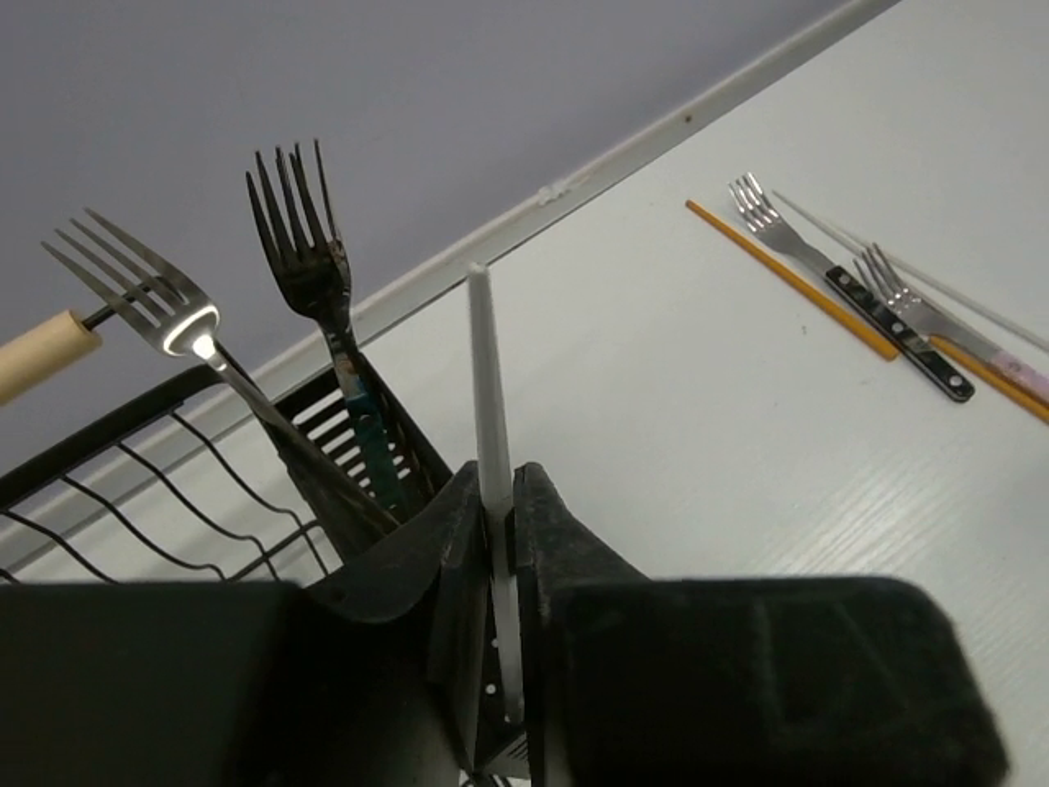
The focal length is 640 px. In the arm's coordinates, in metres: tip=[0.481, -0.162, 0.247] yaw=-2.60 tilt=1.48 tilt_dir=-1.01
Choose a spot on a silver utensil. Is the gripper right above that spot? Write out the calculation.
Silver utensil: pixel (762, 220)
Going straight down, the gripper lands at: (598, 667)
Offset right in the picture ≈ 0.141 m
Offset up in the picture ≈ 0.296 m
Picture right, in the arm's axes = (cos(yaw), sin(yaw)) = (cos(-2.60), sin(-2.60)) = (-0.857, -0.516)
Picture up, in the arm's axes = (-sin(yaw), cos(yaw)) = (0.516, -0.857)
Move = offset right * picture right + offset up * picture up = 0.141 * (-0.857, -0.516) + 0.296 * (0.516, -0.857) = (0.032, -0.326) m
New position = tip + move = (0.481, -0.162) + (0.032, -0.326) = (0.513, -0.488) m
Distance to move = sqrt(0.032^2 + (-0.326)^2) = 0.328 m
Lined up (within 0.02 m)? 0.328 >= 0.02, so no
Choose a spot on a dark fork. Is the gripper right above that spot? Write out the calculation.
Dark fork: pixel (312, 266)
Going straight down, the gripper lands at: (598, 667)
Offset right in the picture ≈ -0.078 m
Offset up in the picture ≈ 0.103 m
Picture right, in the arm's axes = (cos(yaw), sin(yaw)) = (cos(-2.60), sin(-2.60)) = (-0.857, -0.516)
Picture up, in the arm's axes = (-sin(yaw), cos(yaw)) = (0.516, -0.857)
Move = offset right * picture right + offset up * picture up = -0.078 * (-0.857, -0.516) + 0.103 * (0.516, -0.857) = (0.120, -0.048) m
New position = tip + move = (0.481, -0.162) + (0.120, -0.048) = (0.601, -0.210) m
Distance to move = sqrt(0.120^2 + (-0.048)^2) = 0.129 m
Lined up (within 0.02 m)? 0.129 >= 0.02, so no
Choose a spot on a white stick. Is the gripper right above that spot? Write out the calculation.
White stick: pixel (843, 236)
Going straight down, the gripper lands at: (598, 667)
Offset right in the picture ≈ 0.190 m
Offset up in the picture ≈ 0.272 m
Picture right, in the arm's axes = (cos(yaw), sin(yaw)) = (cos(-2.60), sin(-2.60)) = (-0.857, -0.516)
Picture up, in the arm's axes = (-sin(yaw), cos(yaw)) = (0.516, -0.857)
Move = offset right * picture right + offset up * picture up = 0.190 * (-0.857, -0.516) + 0.272 * (0.516, -0.857) = (-0.022, -0.331) m
New position = tip + move = (0.481, -0.162) + (-0.022, -0.331) = (0.459, -0.493) m
Distance to move = sqrt((-0.022)^2 + (-0.331)^2) = 0.332 m
Lined up (within 0.02 m)? 0.332 >= 0.02, so no
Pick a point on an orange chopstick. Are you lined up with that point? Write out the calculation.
Orange chopstick: pixel (831, 307)
Going straight down, the gripper lands at: (598, 667)
Offset right in the picture ≈ 0.167 m
Offset up in the picture ≈ 0.211 m
Picture right, in the arm's axes = (cos(yaw), sin(yaw)) = (cos(-2.60), sin(-2.60)) = (-0.857, -0.516)
Picture up, in the arm's axes = (-sin(yaw), cos(yaw)) = (0.516, -0.857)
Move = offset right * picture right + offset up * picture up = 0.167 * (-0.857, -0.516) + 0.211 * (0.516, -0.857) = (-0.034, -0.267) m
New position = tip + move = (0.481, -0.162) + (-0.034, -0.267) = (0.447, -0.429) m
Distance to move = sqrt((-0.034)^2 + (-0.267)^2) = 0.269 m
Lined up (within 0.02 m)? 0.269 >= 0.02, so no
